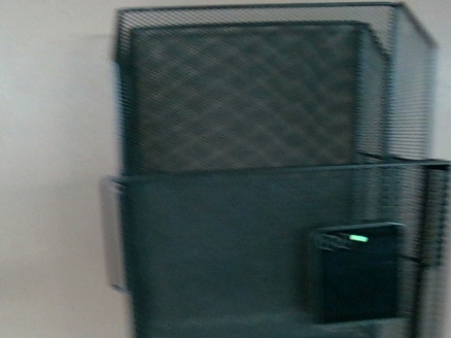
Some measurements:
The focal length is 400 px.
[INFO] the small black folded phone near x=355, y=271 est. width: 2.8 inches
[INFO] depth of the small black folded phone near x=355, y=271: 12.4 inches
